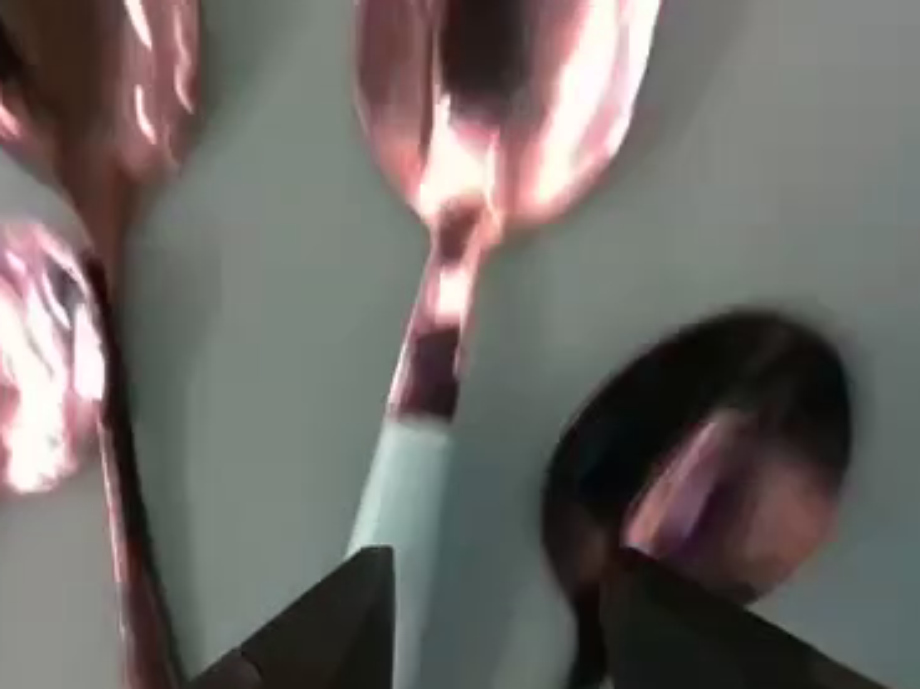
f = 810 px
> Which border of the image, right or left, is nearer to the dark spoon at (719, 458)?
Right.
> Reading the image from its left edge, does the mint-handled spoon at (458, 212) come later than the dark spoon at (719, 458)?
No.
